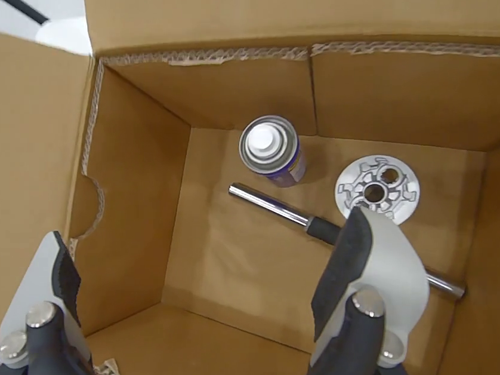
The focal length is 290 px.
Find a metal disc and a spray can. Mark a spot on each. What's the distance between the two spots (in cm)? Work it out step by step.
Metal disc: pixel (380, 183), depth ~ 21.7 cm
Spray can: pixel (269, 144), depth ~ 20.0 cm
Offset across the image ~ 9.3 cm
Depth offset = 21.7 - 20.0 = 1.7 cm
Total distance = sqrt(offset across the image**2 + depth offset**2) = sqrt(9.3**2 + 1.7**2) = 9.5 cm
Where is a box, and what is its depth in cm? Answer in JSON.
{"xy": [431, 28], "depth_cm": 11.8}
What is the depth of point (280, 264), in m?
0.30
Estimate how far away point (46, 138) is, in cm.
19.9
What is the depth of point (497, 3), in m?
0.10
